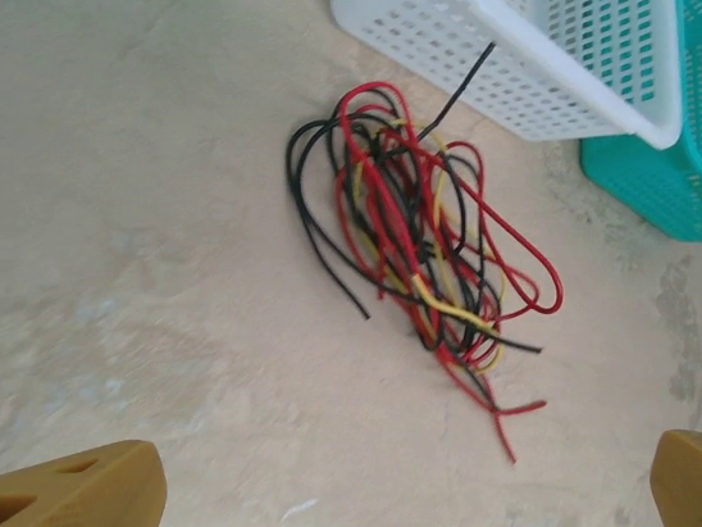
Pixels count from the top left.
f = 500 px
Operator: To protect a centred gripper from the white basket seen at (x=545, y=73), on which side should a bumper pad go, right or left?
Robot: right
Operator: Pushing it toward the image centre, which direction does the white basket seen at (x=545, y=73) go: right or left?
Robot: left
